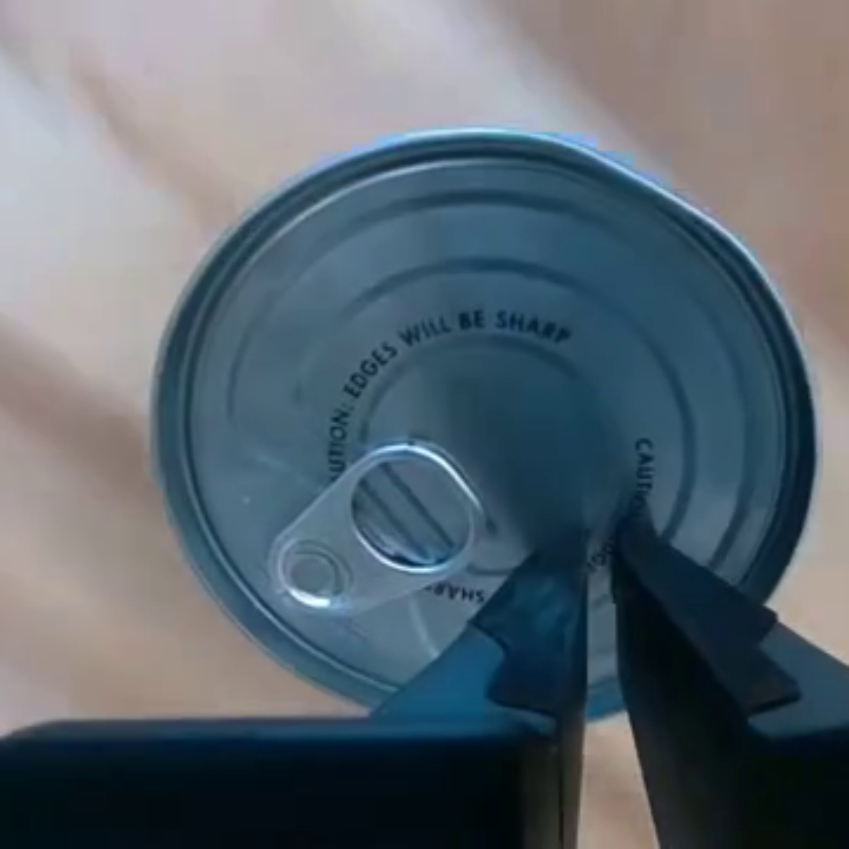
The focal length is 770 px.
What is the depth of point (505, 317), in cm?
9.9
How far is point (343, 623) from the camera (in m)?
0.11
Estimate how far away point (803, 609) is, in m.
0.13
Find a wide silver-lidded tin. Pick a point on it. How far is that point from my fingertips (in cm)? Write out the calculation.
Where the fingertips would meet: pixel (611, 557), depth ≈ 10.9 cm
Wide silver-lidded tin: pixel (477, 298), depth ≈ 9.8 cm
Ahead = object depth - fingertip depth = 9.8 - 10.9 = -1.1 cm
Right of the fingertips ≈ -1.8 cm
Down from the fingertips ≈ -3.5 cm
Distance = √(ahead² + right² + down²) = √((-1.1)² + (-1.8)² + (-3.5)²) = 4.1 cm
